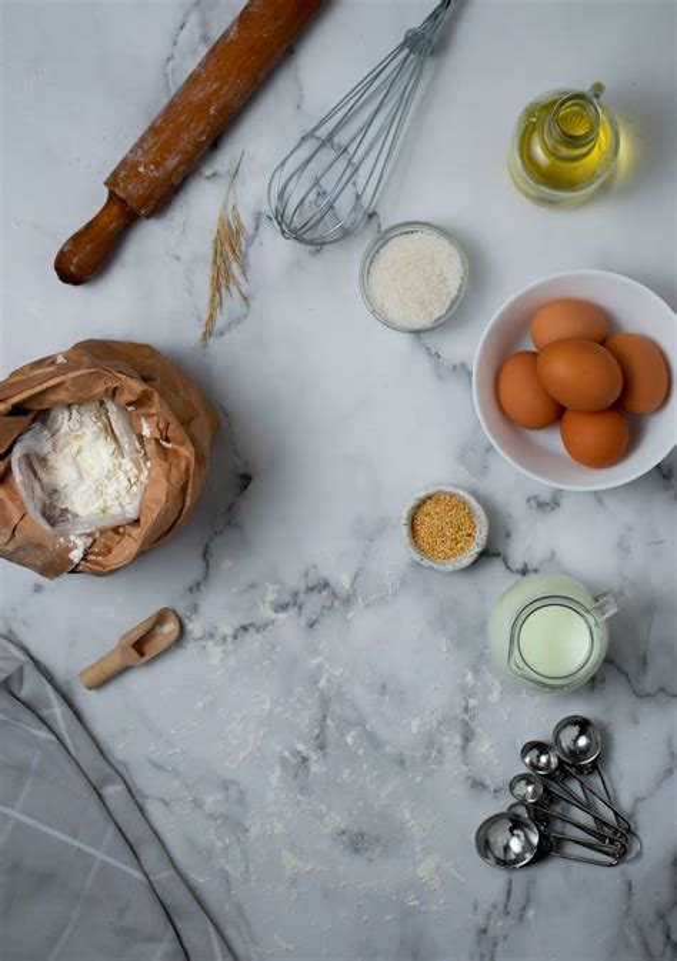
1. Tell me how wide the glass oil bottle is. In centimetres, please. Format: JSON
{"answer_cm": 7.4}
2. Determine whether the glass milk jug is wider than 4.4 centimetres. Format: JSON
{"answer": true}
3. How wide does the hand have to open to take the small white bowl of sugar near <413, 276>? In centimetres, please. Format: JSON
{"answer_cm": 8.0}
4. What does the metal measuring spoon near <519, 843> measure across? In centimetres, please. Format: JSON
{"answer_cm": 3.8}
